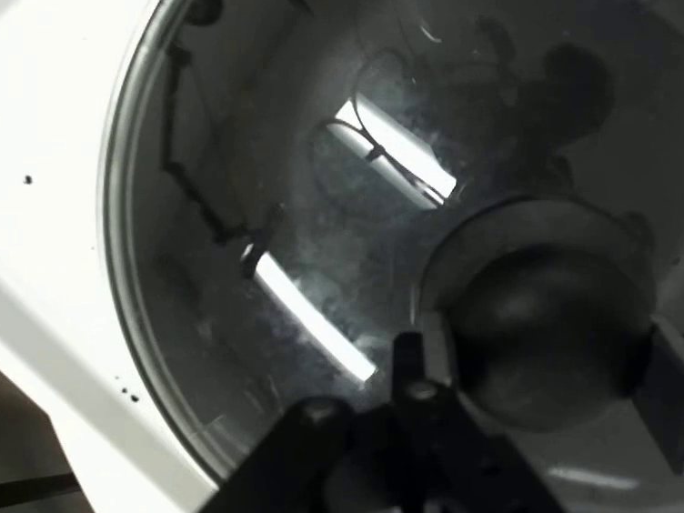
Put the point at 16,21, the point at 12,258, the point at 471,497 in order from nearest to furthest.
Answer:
the point at 471,497, the point at 16,21, the point at 12,258

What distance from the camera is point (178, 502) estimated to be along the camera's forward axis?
0.406 m

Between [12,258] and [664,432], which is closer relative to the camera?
[664,432]

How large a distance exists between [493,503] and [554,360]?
0.067 meters

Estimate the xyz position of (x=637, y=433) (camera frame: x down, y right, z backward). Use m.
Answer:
(0.056, 0.093, -0.199)

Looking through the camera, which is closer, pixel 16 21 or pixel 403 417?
pixel 403 417

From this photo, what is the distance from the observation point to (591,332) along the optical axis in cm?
14.5

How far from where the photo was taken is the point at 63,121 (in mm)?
345

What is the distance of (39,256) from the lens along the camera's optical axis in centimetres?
37.6

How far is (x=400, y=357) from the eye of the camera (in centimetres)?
14.3

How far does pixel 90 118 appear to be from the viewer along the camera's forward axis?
34.2cm

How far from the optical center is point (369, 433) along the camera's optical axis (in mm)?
119

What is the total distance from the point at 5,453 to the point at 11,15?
1.409 metres

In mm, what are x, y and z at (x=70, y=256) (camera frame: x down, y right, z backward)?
(0, -143, -374)

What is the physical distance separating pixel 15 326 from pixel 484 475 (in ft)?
1.142

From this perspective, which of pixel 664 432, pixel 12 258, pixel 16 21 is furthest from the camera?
pixel 12 258

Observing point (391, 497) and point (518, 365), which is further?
point (518, 365)

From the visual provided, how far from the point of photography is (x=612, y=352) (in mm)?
146

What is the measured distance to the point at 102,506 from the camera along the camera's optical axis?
43.6 cm

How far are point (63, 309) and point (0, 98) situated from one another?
11.4 cm

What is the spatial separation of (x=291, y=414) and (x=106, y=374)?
31.2 centimetres

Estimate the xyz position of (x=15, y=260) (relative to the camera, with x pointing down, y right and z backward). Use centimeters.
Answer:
(0.3, -17.3, -37.9)

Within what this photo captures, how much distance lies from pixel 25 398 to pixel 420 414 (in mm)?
1502
